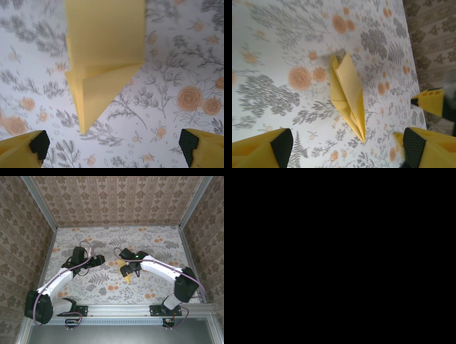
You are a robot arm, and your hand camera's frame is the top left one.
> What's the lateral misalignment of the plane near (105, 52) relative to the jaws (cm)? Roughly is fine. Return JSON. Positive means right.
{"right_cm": -1}
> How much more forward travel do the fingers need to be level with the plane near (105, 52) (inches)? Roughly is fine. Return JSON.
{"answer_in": 5}
